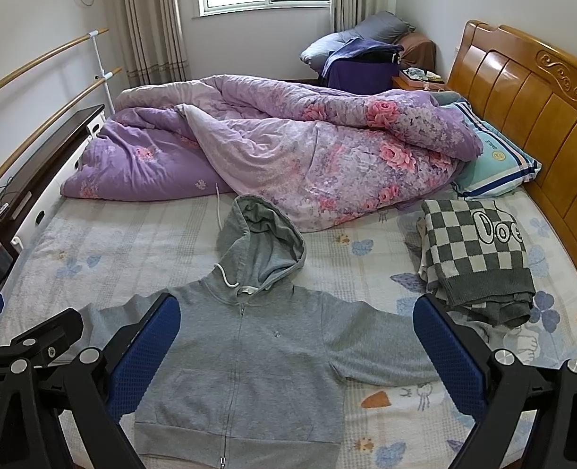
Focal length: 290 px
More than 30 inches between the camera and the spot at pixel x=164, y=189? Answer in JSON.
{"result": true}
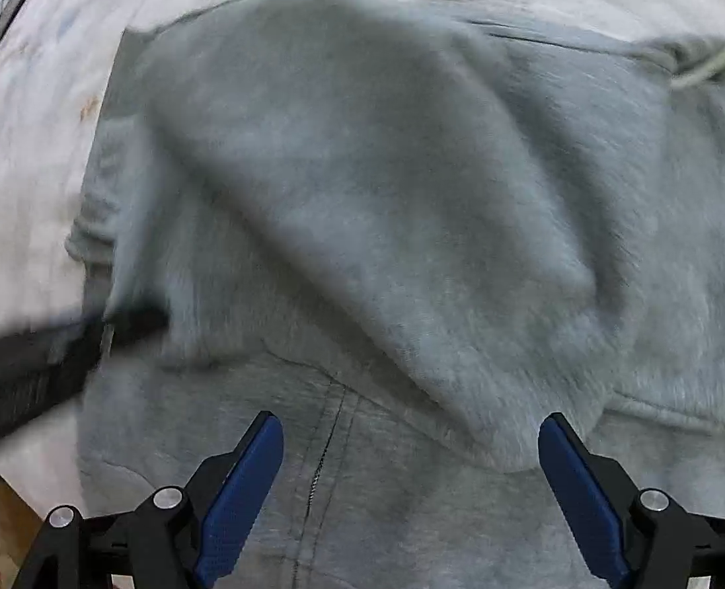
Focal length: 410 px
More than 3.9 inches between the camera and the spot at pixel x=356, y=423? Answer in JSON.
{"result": true}
